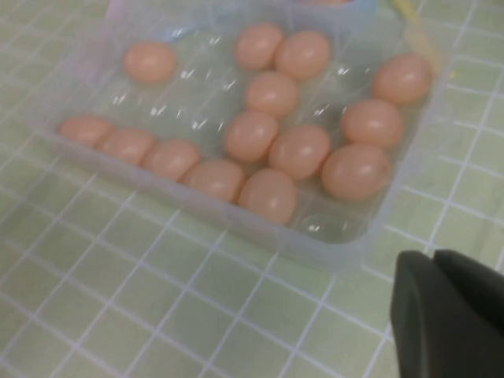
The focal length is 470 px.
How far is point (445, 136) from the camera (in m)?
0.404
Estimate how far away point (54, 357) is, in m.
0.362
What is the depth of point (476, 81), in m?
0.430
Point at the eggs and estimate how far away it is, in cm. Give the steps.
Location: (269, 194)
Endpoints: (246, 182), (295, 206)
Span in pixels = sqrt((295 - 246)^2 + (206 - 182)^2) = 55 px
Real span: about 4.2 cm
Depth = focal length * real span / span in pixels = 470 * 4.2 / 55 = 35.9 cm
